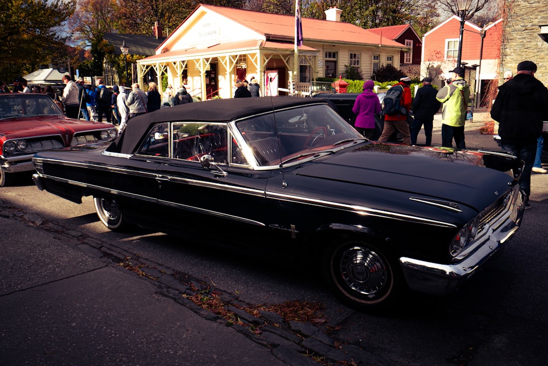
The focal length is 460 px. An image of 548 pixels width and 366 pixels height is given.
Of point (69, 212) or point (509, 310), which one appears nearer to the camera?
point (509, 310)

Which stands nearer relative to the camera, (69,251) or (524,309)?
(524,309)

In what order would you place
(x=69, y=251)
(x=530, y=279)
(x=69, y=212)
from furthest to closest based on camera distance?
(x=69, y=212), (x=69, y=251), (x=530, y=279)

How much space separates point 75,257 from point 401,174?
11.5 feet

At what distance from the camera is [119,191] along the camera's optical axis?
204 inches

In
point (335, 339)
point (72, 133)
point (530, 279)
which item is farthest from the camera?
point (72, 133)

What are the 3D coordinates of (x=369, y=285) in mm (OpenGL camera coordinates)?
(731, -788, -3533)

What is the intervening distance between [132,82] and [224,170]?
33.6m

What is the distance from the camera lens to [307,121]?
4.70m

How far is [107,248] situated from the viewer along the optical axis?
5.16 m

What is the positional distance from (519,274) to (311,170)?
6.99 feet

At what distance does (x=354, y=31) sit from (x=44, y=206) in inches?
1150

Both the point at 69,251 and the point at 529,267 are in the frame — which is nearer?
the point at 529,267

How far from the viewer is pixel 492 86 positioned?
1456 cm

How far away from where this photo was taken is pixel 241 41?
26281mm

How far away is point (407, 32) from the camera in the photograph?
42.3 m

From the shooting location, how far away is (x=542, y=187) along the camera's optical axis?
7.48m

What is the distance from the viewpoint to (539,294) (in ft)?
12.4

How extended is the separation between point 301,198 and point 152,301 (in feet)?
5.07

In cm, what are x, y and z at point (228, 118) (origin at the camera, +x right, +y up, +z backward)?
(-42, 59, -423)

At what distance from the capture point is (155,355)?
10.1 feet

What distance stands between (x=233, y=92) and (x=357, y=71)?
909 cm

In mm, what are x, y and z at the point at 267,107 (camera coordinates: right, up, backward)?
(-67, 735, -4465)
